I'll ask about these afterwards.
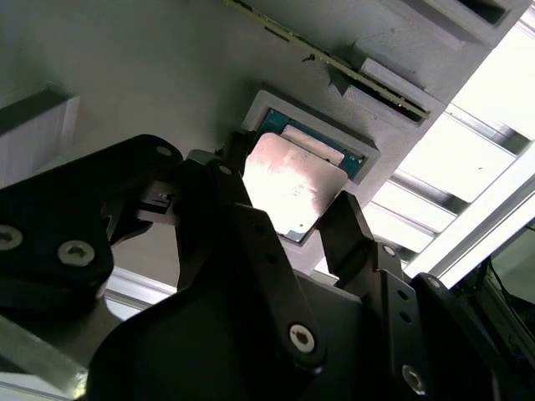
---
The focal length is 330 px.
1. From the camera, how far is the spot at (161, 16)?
The distance from the camera to the spot at (161, 16) is 4.9 inches.
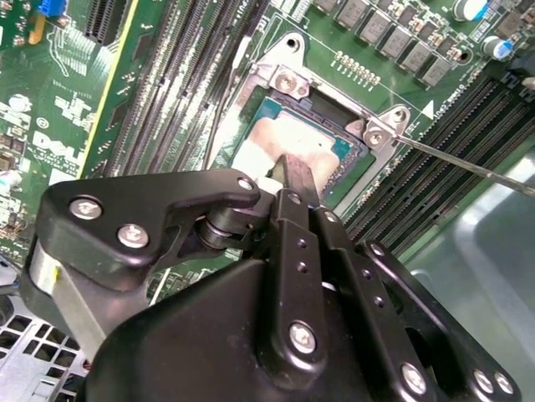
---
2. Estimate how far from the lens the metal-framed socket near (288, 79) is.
The metal-framed socket near (288, 79) lies at roughly 5.3 inches from the camera.
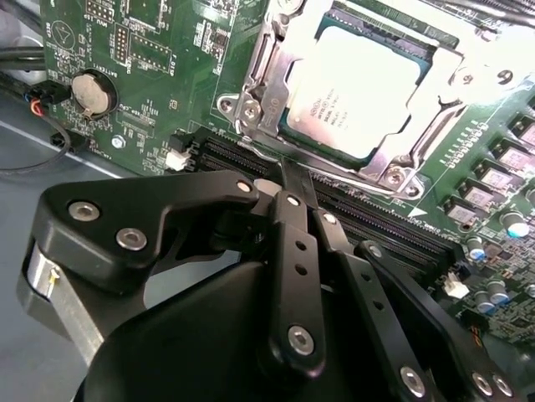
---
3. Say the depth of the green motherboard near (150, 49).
The distance from the camera to the green motherboard near (150, 49) is 5.9 inches.
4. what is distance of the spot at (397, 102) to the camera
The range from the camera to the spot at (397, 102) is 5.0 inches.
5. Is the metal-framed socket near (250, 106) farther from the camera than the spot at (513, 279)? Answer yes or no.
No.
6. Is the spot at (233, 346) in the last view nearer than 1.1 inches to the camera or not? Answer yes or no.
No.
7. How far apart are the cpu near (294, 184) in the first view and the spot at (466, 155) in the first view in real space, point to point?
From the cpu near (294, 184) in the first view to the spot at (466, 155) in the first view it is 3.4 inches.
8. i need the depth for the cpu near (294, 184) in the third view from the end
The camera sees the cpu near (294, 184) in the third view from the end at a depth of 5.9 inches.
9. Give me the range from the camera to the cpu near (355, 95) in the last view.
The distance from the camera to the cpu near (355, 95) in the last view comes out to 5.1 inches.
